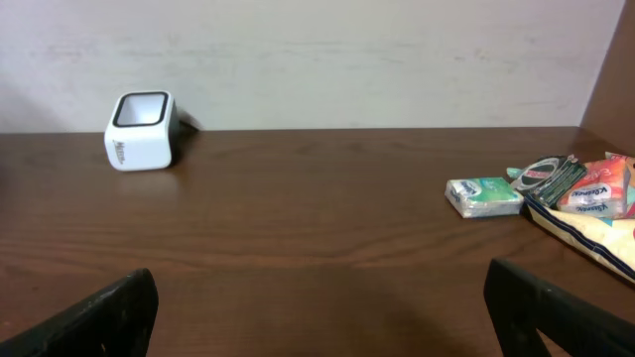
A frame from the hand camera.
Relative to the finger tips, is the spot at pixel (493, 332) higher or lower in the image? The spot at pixel (493, 332) is lower in the image.
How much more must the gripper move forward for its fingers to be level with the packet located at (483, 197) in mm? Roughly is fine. Close to 269 mm.
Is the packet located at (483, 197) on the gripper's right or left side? Right for the packet located at (483, 197).
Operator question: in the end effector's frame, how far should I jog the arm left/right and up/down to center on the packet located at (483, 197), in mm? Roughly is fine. The gripper should go 201 mm right and 111 mm down.
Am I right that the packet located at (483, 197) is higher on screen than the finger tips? Yes.
